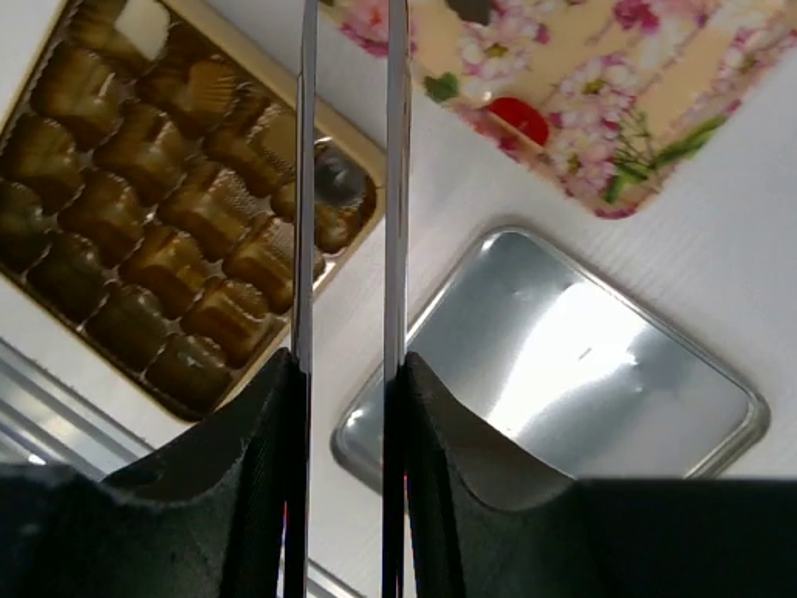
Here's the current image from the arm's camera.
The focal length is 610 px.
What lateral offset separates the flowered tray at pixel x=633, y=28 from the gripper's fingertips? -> right: 13.1 centimetres
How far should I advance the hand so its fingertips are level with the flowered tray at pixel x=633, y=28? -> 19.3 centimetres
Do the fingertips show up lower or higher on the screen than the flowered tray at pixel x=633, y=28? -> lower
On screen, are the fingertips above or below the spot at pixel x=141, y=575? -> above
